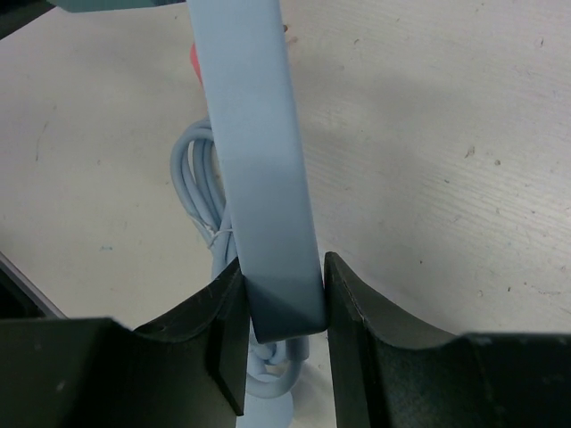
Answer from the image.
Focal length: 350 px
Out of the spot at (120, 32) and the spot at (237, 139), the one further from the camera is the spot at (120, 32).
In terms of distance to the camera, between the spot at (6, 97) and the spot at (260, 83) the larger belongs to the spot at (6, 97).
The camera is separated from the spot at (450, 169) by 0.198 m.
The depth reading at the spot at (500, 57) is 0.191 m.
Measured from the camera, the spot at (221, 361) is 0.081 m away.
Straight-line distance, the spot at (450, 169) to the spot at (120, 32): 0.308 m.
